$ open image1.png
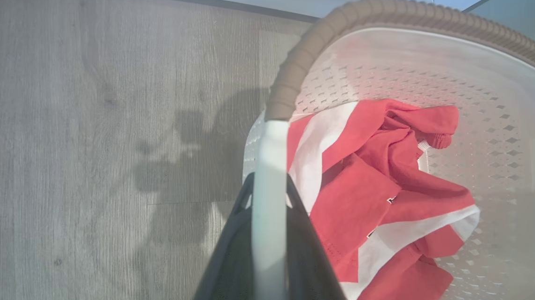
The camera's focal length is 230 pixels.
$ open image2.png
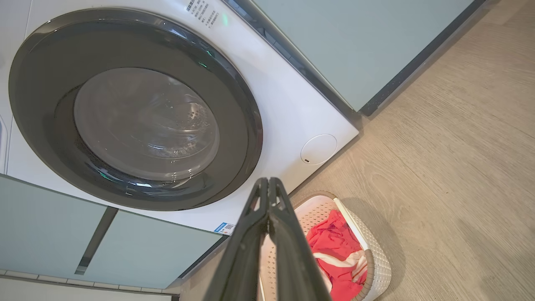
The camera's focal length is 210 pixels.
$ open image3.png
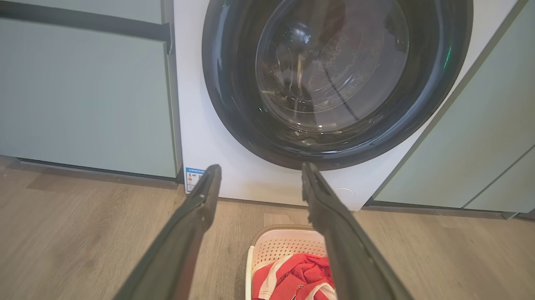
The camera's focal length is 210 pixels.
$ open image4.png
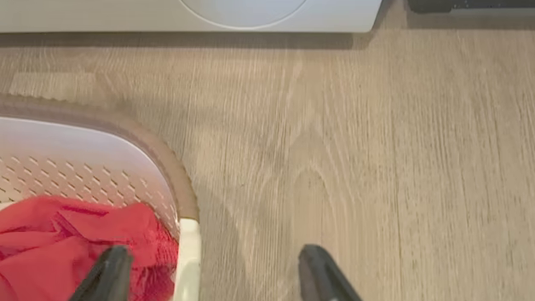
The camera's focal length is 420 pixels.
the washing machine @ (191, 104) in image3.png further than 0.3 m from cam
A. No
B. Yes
B
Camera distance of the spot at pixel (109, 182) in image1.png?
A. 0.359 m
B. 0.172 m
A
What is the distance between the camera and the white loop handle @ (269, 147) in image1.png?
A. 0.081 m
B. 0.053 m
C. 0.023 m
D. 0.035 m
A
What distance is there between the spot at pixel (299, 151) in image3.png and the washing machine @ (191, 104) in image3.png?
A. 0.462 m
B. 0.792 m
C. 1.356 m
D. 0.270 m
D
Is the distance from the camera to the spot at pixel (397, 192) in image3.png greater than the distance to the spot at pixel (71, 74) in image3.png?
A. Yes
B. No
A
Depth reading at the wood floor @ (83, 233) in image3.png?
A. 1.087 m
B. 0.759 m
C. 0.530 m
C
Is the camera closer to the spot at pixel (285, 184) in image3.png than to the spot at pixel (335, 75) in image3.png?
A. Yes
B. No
B
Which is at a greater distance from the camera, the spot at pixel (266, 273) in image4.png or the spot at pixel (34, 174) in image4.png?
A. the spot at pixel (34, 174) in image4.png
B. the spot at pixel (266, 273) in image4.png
B
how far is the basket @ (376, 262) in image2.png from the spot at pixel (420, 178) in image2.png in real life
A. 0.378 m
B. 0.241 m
B
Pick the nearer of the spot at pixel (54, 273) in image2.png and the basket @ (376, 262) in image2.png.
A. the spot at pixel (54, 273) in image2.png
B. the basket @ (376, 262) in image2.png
B
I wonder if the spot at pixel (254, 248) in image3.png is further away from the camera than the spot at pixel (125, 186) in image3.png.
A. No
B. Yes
A
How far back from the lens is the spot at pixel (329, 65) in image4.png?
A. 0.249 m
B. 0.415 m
B
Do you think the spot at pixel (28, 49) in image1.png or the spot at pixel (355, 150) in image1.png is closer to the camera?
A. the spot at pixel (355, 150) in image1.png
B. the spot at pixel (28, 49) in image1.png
A
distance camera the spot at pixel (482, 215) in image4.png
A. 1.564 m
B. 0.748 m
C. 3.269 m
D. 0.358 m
D
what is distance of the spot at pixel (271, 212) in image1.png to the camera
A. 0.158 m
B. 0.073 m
B
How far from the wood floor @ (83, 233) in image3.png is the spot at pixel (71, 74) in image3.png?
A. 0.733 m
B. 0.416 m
B
